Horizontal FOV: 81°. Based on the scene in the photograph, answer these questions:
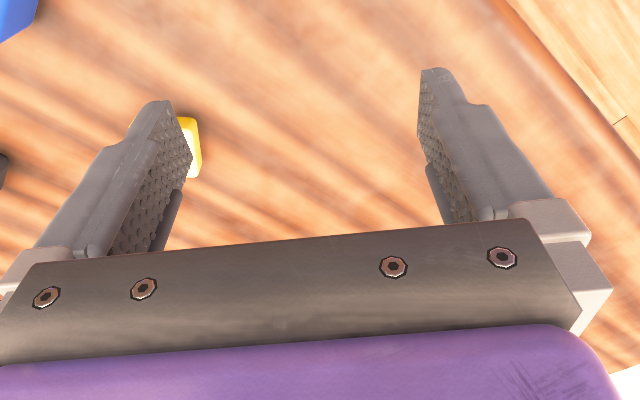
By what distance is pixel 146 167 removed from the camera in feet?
0.38

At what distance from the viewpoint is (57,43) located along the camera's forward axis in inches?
10.73

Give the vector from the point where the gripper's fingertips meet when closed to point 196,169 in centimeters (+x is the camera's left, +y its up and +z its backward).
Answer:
(9.8, -0.7, -17.5)

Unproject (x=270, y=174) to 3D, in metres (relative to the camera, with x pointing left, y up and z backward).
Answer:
(0.048, 0.024, -0.360)

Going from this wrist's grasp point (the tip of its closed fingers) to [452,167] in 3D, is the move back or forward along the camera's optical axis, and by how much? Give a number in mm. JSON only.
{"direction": "back", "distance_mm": 41}

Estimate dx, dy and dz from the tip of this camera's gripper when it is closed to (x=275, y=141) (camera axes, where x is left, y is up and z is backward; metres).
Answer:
(0.031, 0.019, -0.185)

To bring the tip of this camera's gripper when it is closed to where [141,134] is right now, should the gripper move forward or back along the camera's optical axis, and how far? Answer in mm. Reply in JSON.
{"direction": "back", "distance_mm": 24}

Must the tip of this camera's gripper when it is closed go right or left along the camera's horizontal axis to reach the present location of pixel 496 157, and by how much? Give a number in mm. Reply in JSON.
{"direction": "right", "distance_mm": 53}

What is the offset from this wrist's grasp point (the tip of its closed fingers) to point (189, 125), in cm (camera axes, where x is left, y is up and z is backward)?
(9.7, 2.7, -15.4)

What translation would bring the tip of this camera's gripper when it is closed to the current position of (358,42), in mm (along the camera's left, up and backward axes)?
(-37, 84, -128)

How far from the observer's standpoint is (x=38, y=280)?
69 millimetres

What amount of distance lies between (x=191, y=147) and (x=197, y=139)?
0.01m

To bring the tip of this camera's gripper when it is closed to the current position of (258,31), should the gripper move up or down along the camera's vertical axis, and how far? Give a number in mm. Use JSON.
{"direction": "up", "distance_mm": 89}

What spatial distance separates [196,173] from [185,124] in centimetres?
4.5

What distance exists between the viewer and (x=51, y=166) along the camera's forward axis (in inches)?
13.65

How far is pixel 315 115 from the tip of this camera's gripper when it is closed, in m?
0.17

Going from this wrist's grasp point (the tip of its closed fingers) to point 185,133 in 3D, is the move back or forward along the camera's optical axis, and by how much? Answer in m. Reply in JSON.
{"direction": "forward", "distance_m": 0.149}

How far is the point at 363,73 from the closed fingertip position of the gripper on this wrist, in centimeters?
16.5

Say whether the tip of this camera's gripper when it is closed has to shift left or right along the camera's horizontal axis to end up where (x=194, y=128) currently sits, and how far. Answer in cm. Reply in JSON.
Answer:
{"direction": "left", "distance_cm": 9.5}
